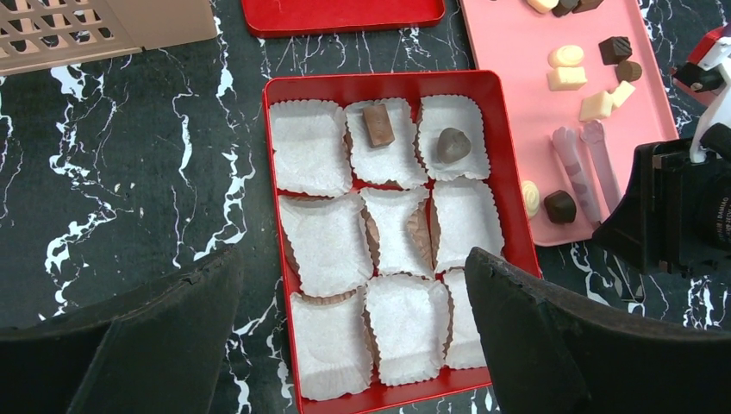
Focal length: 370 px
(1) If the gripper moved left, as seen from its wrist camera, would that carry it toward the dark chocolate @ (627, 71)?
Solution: No.
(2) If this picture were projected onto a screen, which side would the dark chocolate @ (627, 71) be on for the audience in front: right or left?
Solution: Right.
